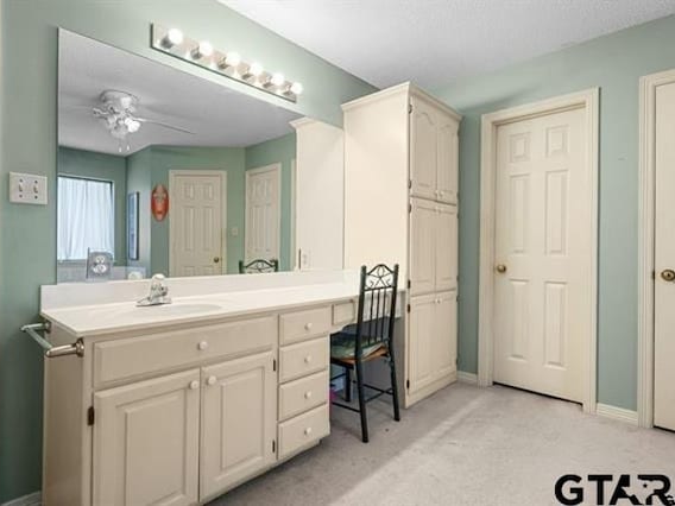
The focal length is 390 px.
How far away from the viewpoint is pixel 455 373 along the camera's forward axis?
3090mm

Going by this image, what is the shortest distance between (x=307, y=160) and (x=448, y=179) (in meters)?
1.08

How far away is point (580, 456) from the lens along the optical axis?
6.46 feet

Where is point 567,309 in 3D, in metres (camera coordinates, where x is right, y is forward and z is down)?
(1.60, 2.69, 0.39)

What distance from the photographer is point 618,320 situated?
2404 mm

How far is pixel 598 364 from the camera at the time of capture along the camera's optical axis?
247 cm

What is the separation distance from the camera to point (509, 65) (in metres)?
2.86

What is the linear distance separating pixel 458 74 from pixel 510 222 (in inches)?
48.5

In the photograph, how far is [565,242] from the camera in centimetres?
269

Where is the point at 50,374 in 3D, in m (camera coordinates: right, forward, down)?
(-1.10, 1.51, 0.47)

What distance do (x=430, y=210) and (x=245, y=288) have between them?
1.38 m

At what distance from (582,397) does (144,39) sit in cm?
331

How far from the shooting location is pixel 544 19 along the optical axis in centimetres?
230

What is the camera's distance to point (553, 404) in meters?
2.65

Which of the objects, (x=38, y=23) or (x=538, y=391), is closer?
(x=38, y=23)

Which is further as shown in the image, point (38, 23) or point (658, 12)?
point (658, 12)

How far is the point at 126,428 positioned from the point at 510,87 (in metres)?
3.11

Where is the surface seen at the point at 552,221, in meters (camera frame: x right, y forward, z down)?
(1.52, 2.74, -0.22)

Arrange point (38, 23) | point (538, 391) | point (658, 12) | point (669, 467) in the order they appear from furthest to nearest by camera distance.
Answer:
1. point (538, 391)
2. point (658, 12)
3. point (669, 467)
4. point (38, 23)

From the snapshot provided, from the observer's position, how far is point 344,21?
2.34m

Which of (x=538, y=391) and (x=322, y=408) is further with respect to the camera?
(x=538, y=391)

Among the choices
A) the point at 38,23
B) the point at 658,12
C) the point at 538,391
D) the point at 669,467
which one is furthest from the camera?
the point at 538,391

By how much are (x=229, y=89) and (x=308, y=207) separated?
0.87m
